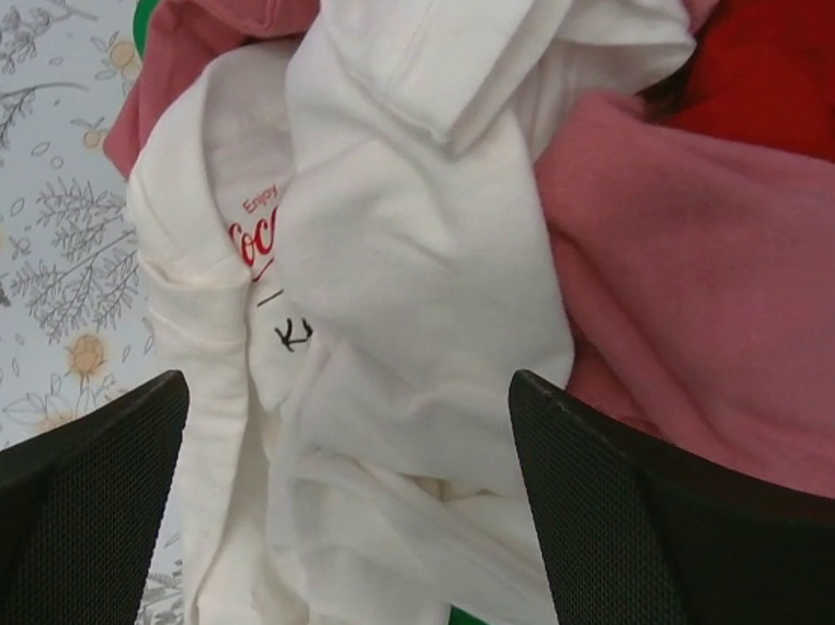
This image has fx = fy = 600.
gripper axis vs the dusty-pink shirt near (714, 286): inside 5.1 centimeters?
No.

How far would the fingers have to move in a straight line to touch the red logo near (254, 233)? Tell me briefly.
It measures 7 centimeters.

What forward distance along the gripper's axis separates the fingertips from the dusty-pink shirt near (714, 286)? Tell me briefly.
1 centimeter along the approach axis.

